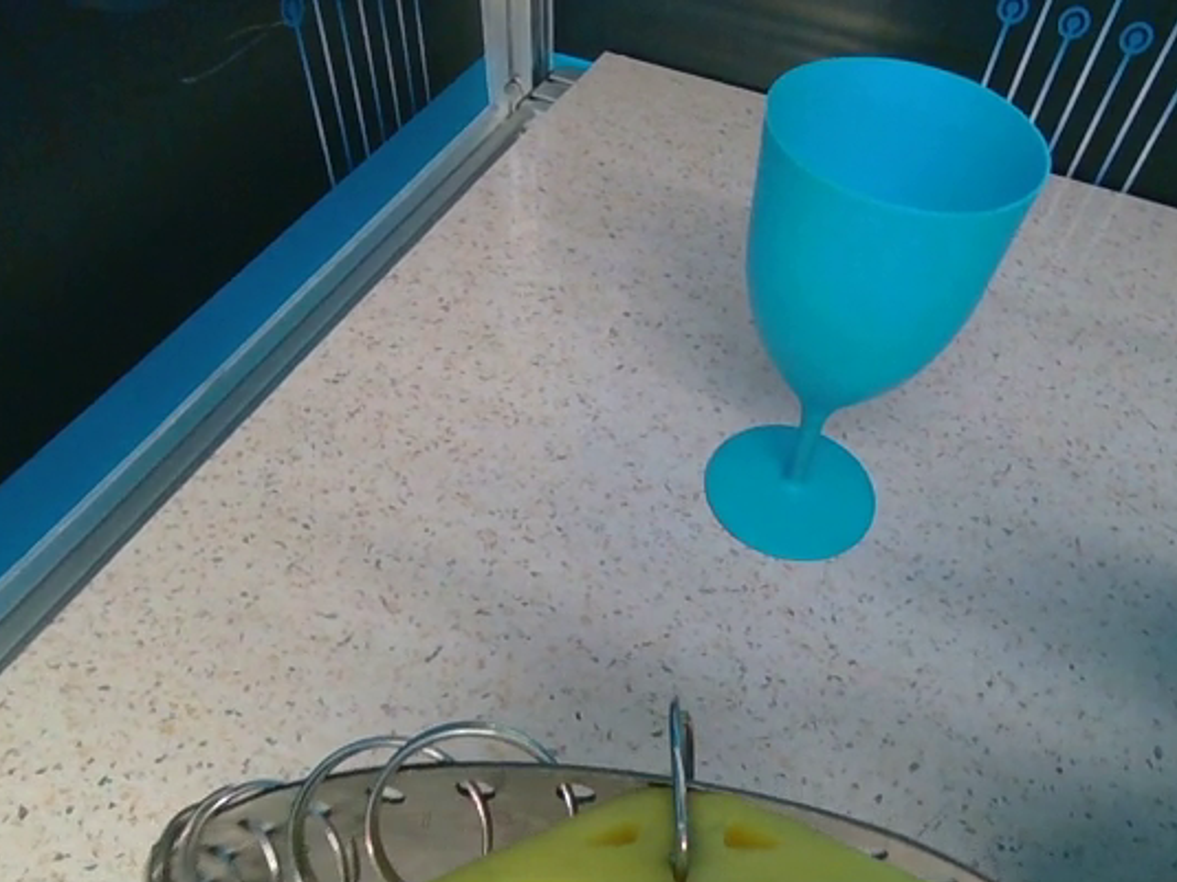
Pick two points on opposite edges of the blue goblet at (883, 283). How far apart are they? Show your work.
Real span ≈ 18.2 cm
Opposite edges: (839, 553), (919, 65)
Span in the image = √((919 − 839)² + (553 − 65)²) = 495 px
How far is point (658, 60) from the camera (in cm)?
61.2
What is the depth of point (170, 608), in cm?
31.5
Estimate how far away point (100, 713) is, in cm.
28.9
